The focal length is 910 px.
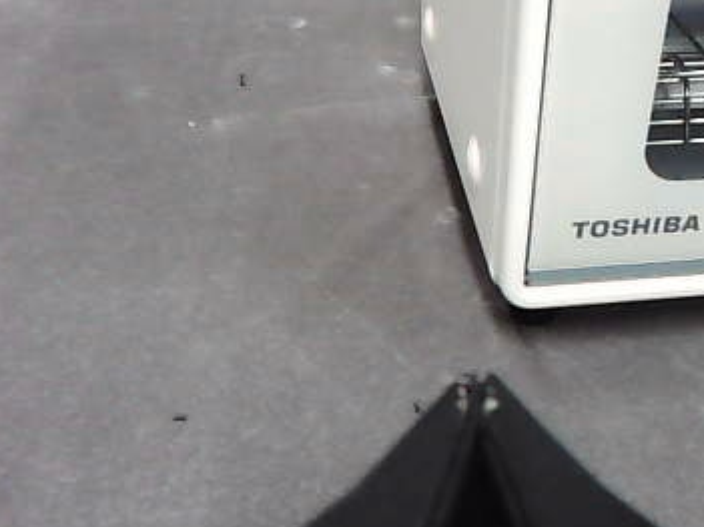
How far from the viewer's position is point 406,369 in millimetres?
300

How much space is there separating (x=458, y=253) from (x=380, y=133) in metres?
0.104

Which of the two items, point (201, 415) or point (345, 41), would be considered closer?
point (201, 415)

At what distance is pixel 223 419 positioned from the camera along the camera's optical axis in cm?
28.8

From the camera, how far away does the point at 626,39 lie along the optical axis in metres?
0.231

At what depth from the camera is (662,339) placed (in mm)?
305

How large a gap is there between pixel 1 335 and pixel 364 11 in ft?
1.043

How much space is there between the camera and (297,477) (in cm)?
26.8

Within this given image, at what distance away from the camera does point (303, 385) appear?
0.297 metres

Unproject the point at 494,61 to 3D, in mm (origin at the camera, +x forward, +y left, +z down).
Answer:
(264, -42, -60)

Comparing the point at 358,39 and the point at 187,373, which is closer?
the point at 187,373

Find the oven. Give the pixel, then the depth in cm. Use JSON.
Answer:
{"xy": [492, 3], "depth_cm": 26.3}

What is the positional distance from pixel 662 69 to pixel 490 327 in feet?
0.365

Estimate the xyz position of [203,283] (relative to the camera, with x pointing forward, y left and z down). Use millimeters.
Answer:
(342, 53, 7)

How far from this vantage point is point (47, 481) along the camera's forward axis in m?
0.272

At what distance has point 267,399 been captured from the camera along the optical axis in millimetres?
293

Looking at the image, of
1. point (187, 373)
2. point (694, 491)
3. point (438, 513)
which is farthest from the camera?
point (187, 373)

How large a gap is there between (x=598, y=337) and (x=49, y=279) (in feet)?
0.649
